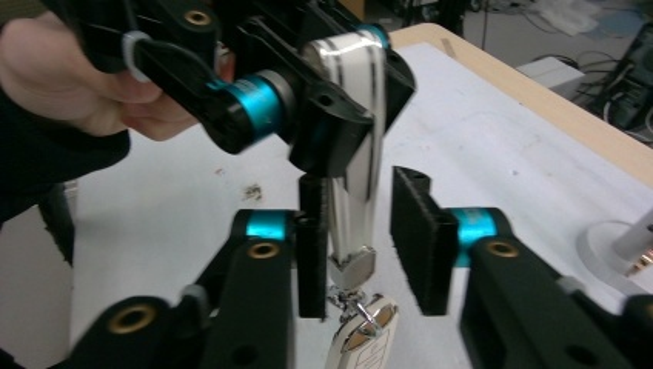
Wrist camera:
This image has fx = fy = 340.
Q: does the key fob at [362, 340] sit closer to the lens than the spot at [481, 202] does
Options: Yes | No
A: Yes
